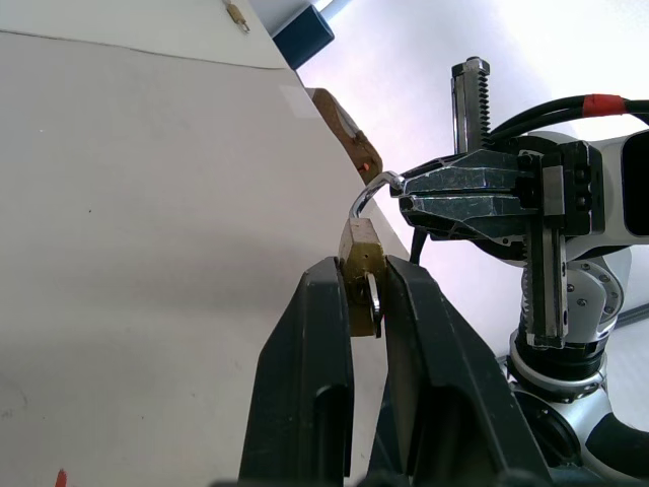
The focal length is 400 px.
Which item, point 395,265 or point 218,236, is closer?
point 395,265

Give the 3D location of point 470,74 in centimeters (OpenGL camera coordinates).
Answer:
(6.1, 7.3, -17.0)

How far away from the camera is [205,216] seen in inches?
11.96

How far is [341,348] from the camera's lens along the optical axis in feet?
0.213

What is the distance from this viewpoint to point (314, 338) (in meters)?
0.066

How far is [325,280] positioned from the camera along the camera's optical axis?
0.083m

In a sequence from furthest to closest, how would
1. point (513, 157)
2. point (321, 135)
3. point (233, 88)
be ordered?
point (321, 135) > point (233, 88) > point (513, 157)

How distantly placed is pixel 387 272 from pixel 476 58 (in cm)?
12.5

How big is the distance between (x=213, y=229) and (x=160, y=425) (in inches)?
5.81

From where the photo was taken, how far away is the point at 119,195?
246 millimetres

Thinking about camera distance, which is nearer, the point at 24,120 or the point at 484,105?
the point at 484,105

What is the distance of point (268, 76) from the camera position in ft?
1.847

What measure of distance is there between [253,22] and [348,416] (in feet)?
2.261

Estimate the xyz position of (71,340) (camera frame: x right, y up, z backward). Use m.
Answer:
(-0.117, -0.044, -0.182)

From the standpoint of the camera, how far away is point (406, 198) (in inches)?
4.28

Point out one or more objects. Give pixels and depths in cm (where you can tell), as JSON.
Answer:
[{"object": "brass padlock", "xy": [361, 244], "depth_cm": 9.6}, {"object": "silver shackle", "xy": [373, 190]}]

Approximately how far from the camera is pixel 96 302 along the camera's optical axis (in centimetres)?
20.1
